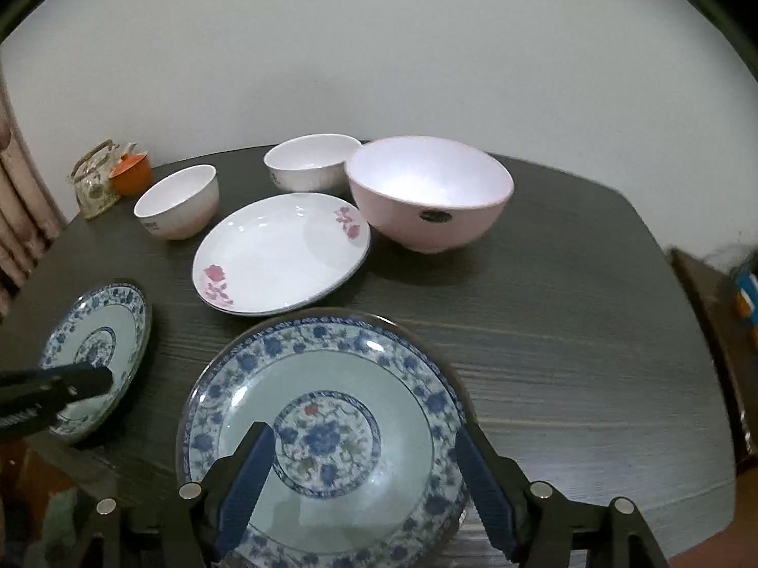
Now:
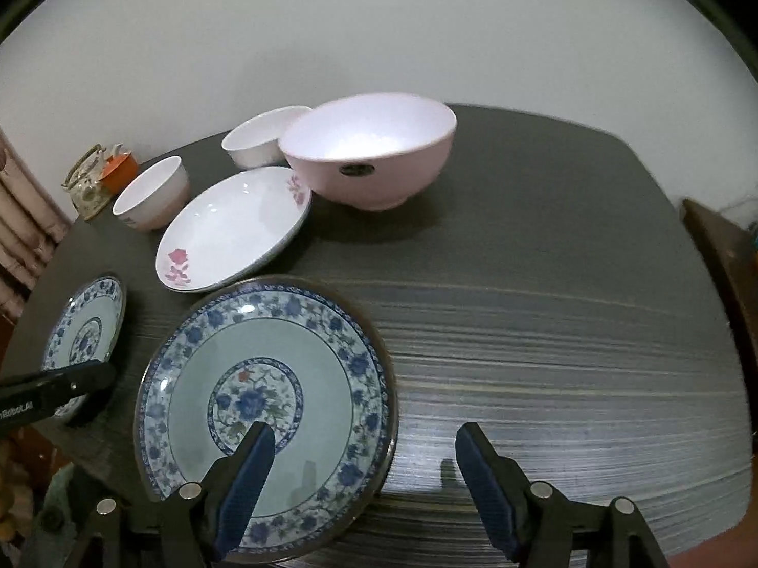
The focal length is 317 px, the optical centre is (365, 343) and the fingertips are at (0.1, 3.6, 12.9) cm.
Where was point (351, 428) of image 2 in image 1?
[433, 461]
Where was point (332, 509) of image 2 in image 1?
[423, 537]
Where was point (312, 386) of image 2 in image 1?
[388, 422]
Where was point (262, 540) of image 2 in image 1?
out of view
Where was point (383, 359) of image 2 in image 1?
[464, 398]
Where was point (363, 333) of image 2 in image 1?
[441, 372]
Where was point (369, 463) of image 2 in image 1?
[457, 492]
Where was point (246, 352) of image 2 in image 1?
[310, 385]
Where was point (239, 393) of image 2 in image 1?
[306, 427]
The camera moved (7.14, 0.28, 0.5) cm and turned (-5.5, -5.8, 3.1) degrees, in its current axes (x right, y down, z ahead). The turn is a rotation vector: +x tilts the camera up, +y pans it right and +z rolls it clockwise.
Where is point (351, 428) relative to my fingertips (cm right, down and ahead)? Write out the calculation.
Same point in image 1: (433, 461)
Lens distortion: small
Corrected for the turn = (433, 461) rotated by (5.5, 5.8, -3.1) degrees = (470, 426)
Shift in x = 470 - 351 = 119 px
Pixels from centre = 470 - 365 = 105 px
Depth = (focal length * move right - pixels from centre * move ahead) / shift = (317 * 7.14 - 105 * 0.5) / 119 = (2263.38 - 52.5) / 119 = 2210.88 / 119 = 18.6 cm
Right of the camera = (x - centre x) * depth / focal length = (351 - 365) * 18.6 / 317 = -0.8 cm
Down from the camera = (y - centre y) * depth / focal length = (428 - 343) * 18.6 / 317 = 5.0 cm
Offset = (right, down, depth) - fingertips = (-0.8, 5.0, 18.6) - (0.1, 3.6, 12.9) = (-0.9, 1.4, 5.7) cm
If I closed now, would that point be between the fingertips? no
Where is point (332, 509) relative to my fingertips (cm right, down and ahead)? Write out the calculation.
Same point in image 1: (423, 537)
Lens distortion: too large to triangulate
Depth by eye ≈ 15.3 cm
Right of the camera ≈ -1.8 cm
Down from the camera ≈ 8.9 cm
Offset = (right, down, depth) - fingertips = (-1.8, 8.9, 15.3) - (0.1, 3.6, 12.9) = (-1.9, 5.3, 2.4) cm
If I closed now, would that point be between the fingertips? no
